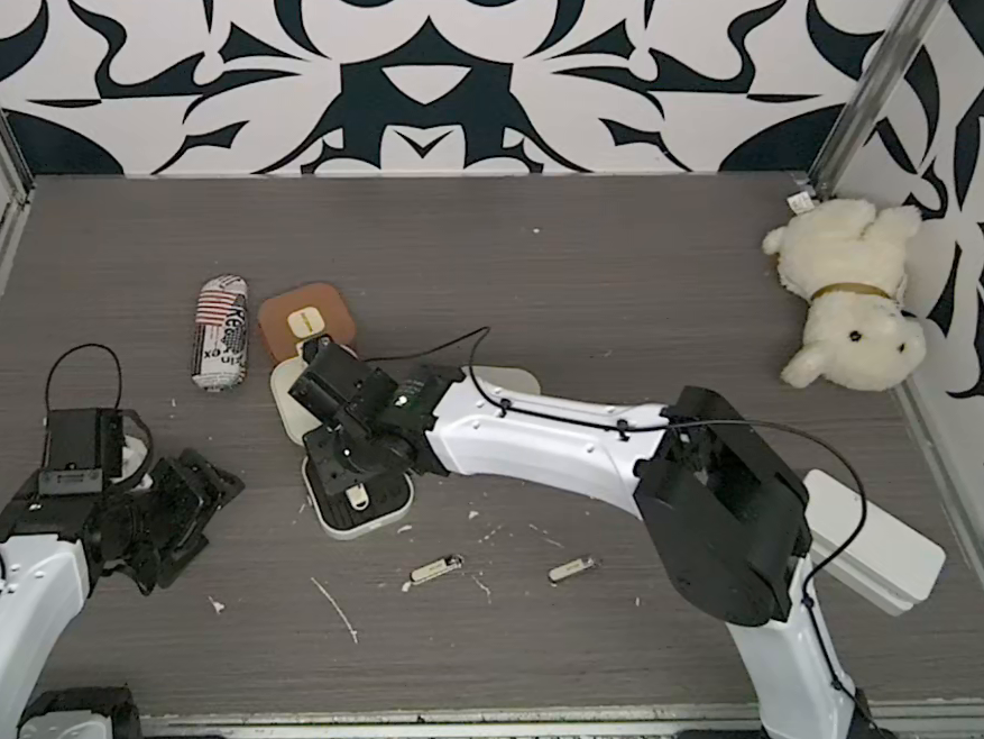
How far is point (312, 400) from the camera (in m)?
0.731
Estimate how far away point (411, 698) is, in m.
0.808
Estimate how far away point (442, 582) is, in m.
0.874
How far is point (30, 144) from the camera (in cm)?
123.0
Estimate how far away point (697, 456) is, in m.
0.565
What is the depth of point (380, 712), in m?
0.805
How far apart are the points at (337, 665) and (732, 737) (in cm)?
36.8
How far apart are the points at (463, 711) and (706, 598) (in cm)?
36.7
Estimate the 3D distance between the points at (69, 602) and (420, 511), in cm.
42.3
